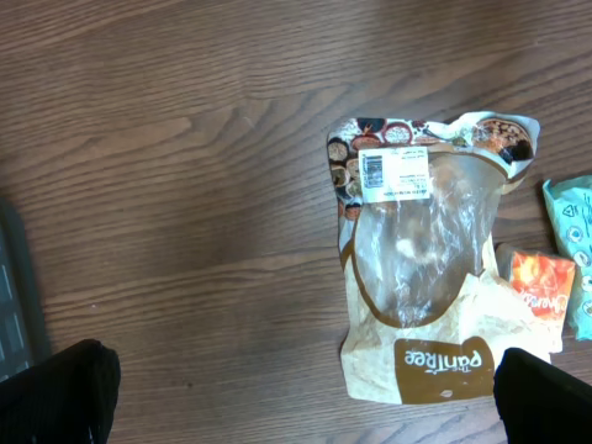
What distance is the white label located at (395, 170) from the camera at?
285 millimeters
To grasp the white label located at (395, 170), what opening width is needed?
48 millimeters
